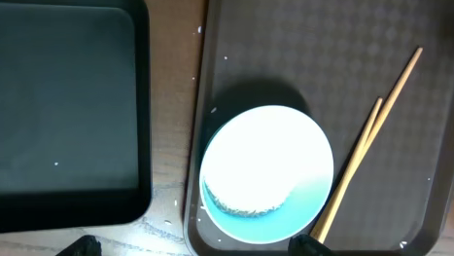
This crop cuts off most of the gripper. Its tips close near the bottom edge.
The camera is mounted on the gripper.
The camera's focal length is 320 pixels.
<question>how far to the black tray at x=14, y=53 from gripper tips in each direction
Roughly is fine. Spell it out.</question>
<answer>fourteen centimetres left; two centimetres up; nineteen centimetres forward</answer>
